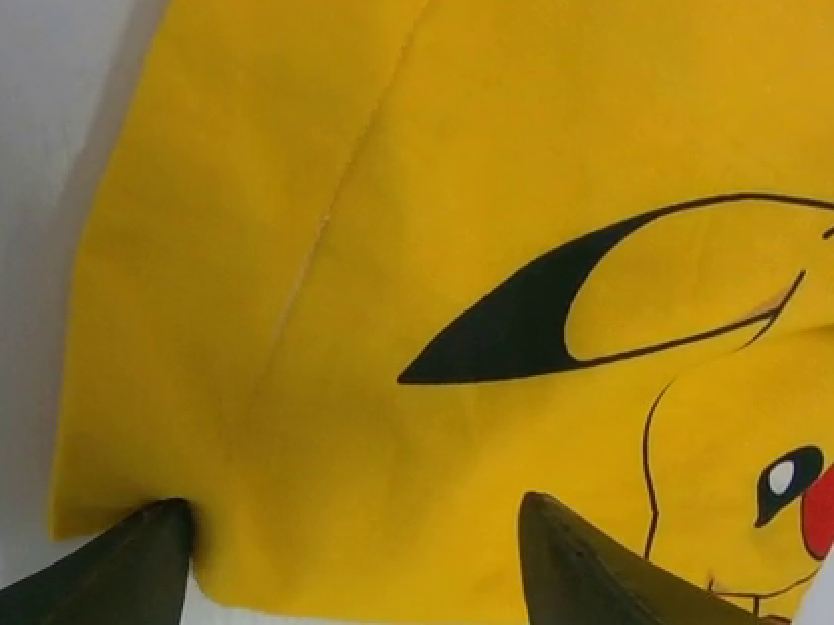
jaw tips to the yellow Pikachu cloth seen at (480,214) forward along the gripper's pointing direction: 0.05 m
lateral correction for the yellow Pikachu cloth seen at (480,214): right
